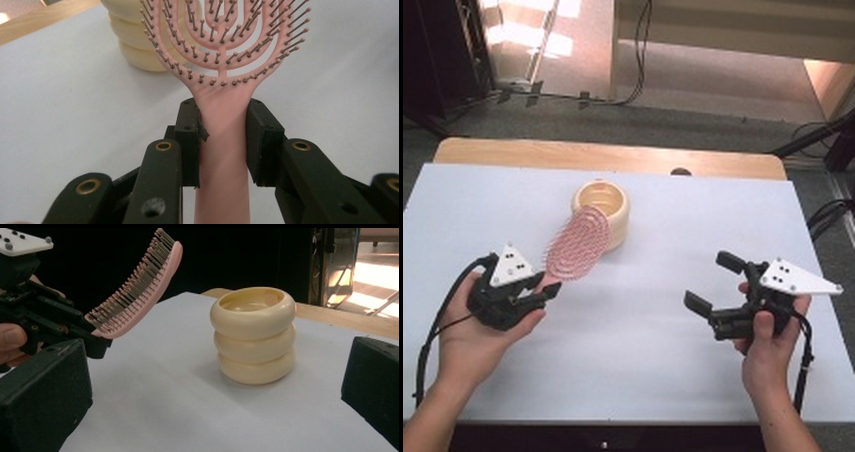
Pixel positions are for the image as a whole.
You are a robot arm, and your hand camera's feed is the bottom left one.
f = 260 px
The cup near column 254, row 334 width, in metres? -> 0.096 m wide.
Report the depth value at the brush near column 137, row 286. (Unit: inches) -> It's 9.7 in away.
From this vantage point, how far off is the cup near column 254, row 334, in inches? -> Its depth is about 11.2 in.
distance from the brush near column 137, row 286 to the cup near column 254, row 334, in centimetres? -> Somewhere around 13.4 cm.
